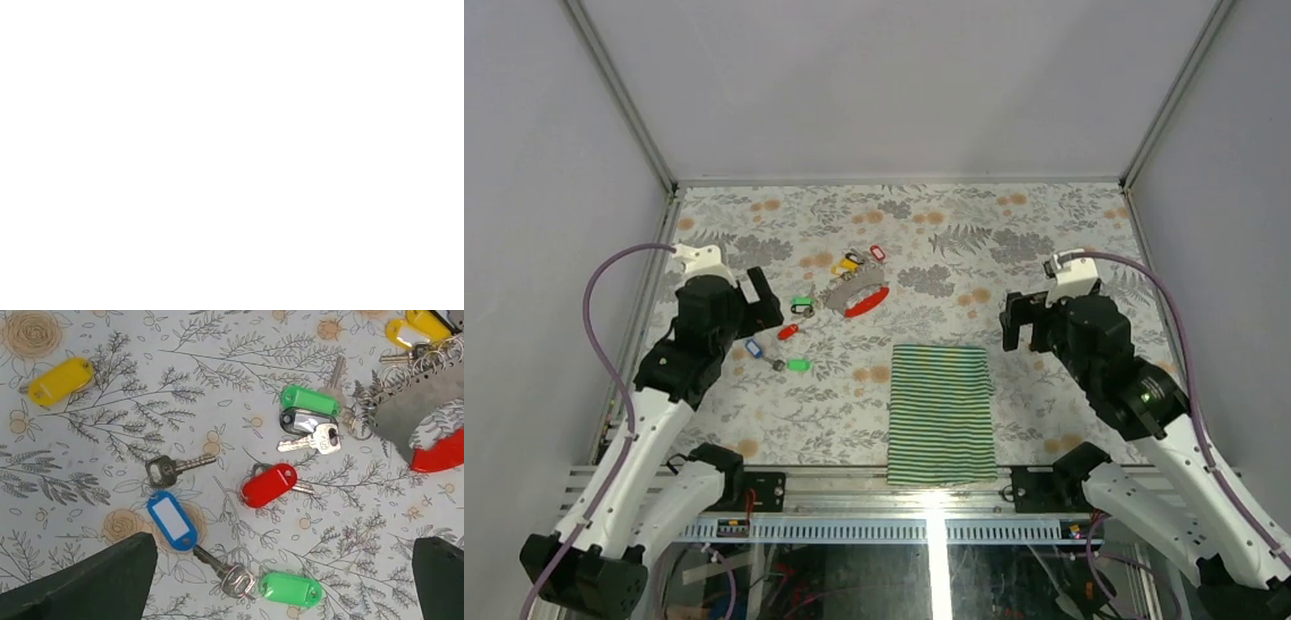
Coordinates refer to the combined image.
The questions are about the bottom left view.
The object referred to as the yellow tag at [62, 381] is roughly 5.0 centimeters long.
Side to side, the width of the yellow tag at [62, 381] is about 2.3 centimeters.
